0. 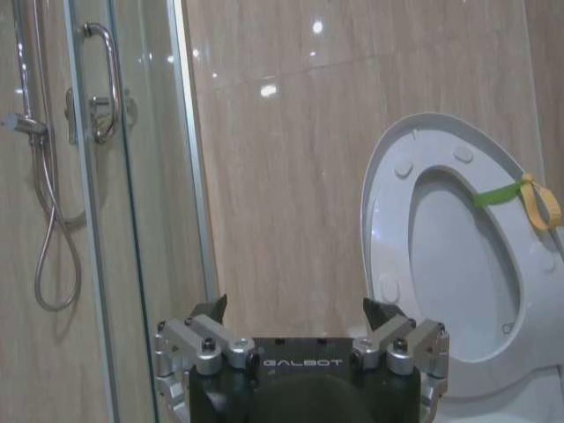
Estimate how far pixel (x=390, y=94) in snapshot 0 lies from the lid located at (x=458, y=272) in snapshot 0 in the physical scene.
19.4 in

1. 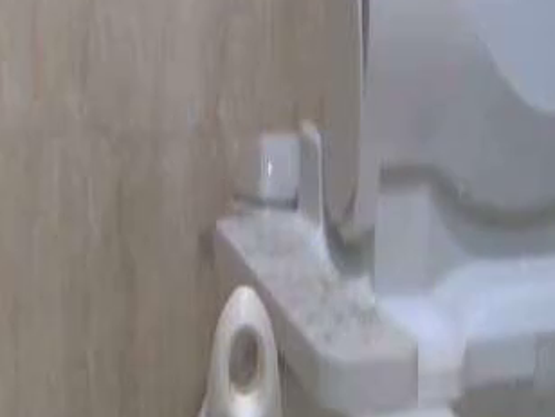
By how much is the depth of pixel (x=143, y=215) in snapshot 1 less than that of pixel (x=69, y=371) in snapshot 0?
6.3 in

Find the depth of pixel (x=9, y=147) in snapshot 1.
27.8 in

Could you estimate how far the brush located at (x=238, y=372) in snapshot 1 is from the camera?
7.9 in

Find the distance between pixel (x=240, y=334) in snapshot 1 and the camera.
8.0 in

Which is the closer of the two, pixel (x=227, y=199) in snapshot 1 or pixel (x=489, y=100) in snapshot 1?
Pixel (x=489, y=100) in snapshot 1

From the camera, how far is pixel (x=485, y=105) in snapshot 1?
20.7 in

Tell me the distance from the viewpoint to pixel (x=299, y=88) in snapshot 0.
36.5 in

